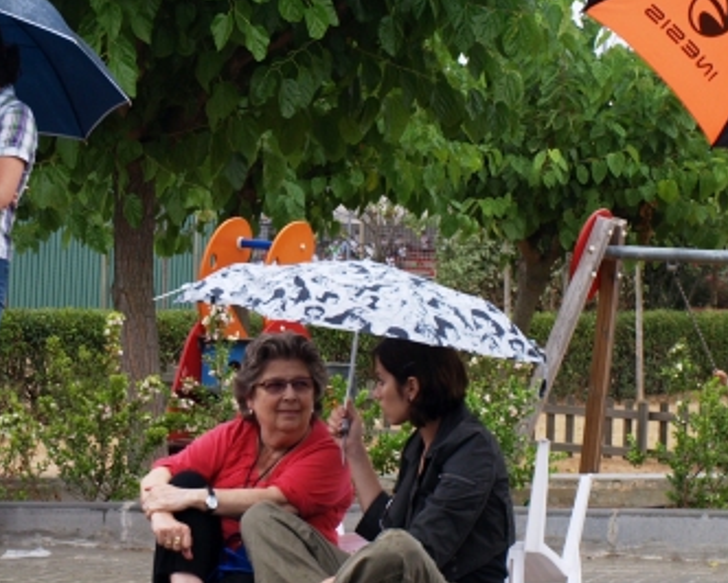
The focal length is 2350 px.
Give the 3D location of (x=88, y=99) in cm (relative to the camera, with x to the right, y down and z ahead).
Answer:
(-107, -75, 920)

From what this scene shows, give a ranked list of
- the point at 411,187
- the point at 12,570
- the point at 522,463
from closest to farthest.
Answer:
1. the point at 12,570
2. the point at 522,463
3. the point at 411,187

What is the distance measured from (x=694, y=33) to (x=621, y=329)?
2033 centimetres

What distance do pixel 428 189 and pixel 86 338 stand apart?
9.94m

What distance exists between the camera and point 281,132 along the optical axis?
1110 centimetres

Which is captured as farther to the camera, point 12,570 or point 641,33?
point 12,570

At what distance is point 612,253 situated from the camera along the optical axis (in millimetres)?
11378

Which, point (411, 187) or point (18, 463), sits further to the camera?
point (411, 187)

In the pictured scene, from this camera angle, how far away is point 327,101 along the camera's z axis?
11.2 metres

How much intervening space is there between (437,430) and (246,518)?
61 cm

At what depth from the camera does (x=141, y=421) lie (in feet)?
33.1

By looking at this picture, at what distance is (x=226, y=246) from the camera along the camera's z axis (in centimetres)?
1040

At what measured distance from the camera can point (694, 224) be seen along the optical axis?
23.4 metres

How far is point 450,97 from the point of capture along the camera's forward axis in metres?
11.2

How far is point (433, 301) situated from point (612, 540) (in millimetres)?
3028

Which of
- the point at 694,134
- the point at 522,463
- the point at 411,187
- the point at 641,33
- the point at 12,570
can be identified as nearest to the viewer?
the point at 641,33

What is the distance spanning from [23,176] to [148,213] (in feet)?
10.6

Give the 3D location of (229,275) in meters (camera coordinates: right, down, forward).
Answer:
(-0.40, -0.05, 7.03)

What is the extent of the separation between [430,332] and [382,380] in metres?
0.33

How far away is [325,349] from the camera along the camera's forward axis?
2161 centimetres

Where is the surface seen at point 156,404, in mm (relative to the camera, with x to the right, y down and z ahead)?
(-950, 517, 10871)

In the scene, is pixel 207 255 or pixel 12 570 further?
pixel 207 255

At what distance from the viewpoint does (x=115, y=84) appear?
8.93 metres
